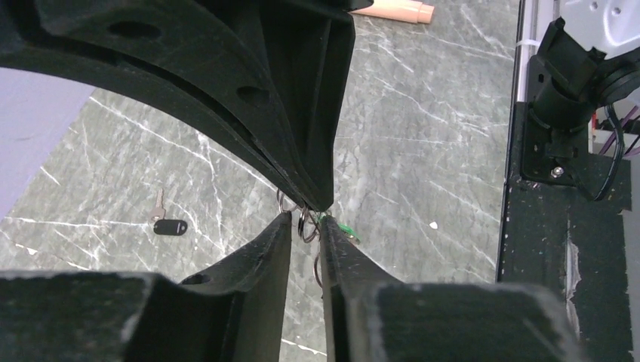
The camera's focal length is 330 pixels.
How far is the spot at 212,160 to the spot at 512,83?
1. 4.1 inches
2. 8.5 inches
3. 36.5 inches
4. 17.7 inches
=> 4
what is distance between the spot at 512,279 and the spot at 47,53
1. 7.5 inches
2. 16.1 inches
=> 2
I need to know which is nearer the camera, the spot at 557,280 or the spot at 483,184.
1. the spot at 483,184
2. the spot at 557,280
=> 2
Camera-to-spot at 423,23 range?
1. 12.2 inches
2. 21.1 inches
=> 2
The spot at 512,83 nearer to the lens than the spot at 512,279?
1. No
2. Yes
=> 1
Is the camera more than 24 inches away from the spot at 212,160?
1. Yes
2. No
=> 2
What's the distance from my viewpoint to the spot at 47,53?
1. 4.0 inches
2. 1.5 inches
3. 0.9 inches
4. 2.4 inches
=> 4
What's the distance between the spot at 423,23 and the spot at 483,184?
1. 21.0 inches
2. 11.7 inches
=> 2
